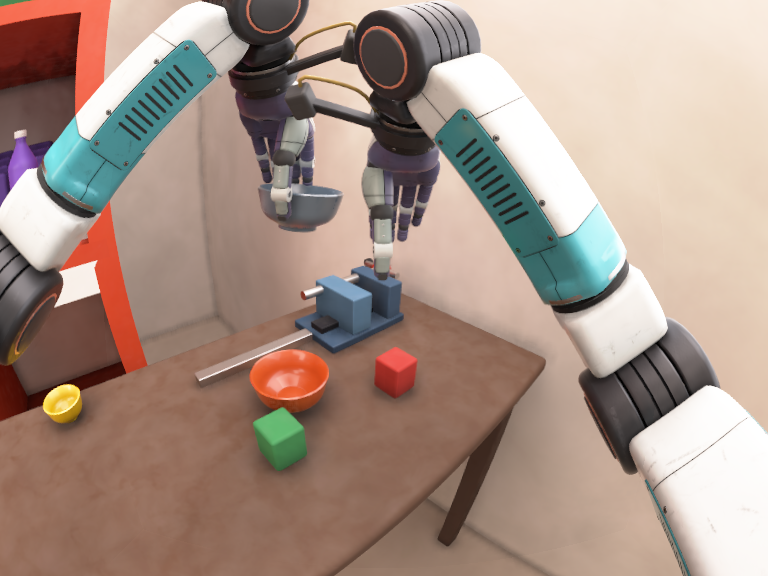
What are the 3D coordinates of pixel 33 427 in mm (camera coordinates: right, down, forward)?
(-580, 231, 352)

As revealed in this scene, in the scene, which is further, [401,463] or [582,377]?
[401,463]

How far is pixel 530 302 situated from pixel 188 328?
2.110 meters

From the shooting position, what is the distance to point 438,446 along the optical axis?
0.463 m

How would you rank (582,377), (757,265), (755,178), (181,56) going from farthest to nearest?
(757,265), (755,178), (582,377), (181,56)

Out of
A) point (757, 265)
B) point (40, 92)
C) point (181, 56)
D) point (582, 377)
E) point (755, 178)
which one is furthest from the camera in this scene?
point (40, 92)

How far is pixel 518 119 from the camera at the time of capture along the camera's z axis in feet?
0.651

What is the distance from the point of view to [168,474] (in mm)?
364

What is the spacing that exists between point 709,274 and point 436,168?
0.531 m

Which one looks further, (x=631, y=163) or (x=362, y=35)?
(x=631, y=163)

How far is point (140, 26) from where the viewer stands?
122.4 centimetres

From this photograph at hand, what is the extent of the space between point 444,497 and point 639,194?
43.60 inches

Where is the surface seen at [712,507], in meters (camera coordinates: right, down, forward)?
(0.153, 0.102, 0.092)

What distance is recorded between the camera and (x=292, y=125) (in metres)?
0.312

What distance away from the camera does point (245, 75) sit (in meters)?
0.249

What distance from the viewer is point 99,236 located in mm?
556

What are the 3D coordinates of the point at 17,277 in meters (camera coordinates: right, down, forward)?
(-0.268, -0.008, 0.162)

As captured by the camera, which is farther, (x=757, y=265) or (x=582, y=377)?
(x=757, y=265)

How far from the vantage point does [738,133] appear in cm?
33.2

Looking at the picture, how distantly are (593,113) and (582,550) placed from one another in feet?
3.681

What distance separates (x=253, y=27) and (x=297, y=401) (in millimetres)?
436

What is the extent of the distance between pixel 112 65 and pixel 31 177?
1.899 metres

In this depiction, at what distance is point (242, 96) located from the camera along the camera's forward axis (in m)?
0.276
